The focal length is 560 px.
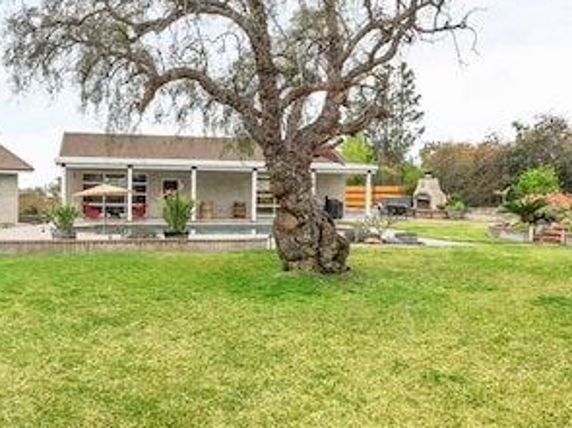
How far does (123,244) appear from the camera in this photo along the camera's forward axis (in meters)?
13.8

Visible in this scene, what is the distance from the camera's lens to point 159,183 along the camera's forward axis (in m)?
25.4

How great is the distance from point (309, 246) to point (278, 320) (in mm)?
3051

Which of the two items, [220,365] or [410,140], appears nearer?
[220,365]

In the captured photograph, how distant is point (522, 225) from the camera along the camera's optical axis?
1952 cm

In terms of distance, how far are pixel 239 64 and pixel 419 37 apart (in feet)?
10.5

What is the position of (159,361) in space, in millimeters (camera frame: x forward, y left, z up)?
(5348, 1254, -1445)

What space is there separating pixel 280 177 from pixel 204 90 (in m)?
2.06

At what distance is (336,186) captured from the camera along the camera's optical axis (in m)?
29.2

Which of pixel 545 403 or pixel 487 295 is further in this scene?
pixel 487 295

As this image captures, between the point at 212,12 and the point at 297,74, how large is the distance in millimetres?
2021

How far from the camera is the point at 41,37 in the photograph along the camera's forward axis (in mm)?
8282

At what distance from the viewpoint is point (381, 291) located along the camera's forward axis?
29.2 feet

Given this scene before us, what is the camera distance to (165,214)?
49.0ft

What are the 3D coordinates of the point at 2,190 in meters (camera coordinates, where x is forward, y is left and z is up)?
(23.08, 12.53, 1.03)

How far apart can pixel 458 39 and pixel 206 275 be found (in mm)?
5901

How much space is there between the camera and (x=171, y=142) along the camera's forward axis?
26146mm

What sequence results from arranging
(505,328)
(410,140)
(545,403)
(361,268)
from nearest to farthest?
(545,403) → (505,328) → (361,268) → (410,140)

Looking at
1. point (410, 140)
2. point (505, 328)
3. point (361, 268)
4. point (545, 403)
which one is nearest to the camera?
point (545, 403)

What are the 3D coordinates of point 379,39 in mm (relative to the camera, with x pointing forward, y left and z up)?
(9593, -1477, 2901)

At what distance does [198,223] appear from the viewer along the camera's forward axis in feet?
74.4

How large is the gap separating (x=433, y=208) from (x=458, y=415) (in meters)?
31.4
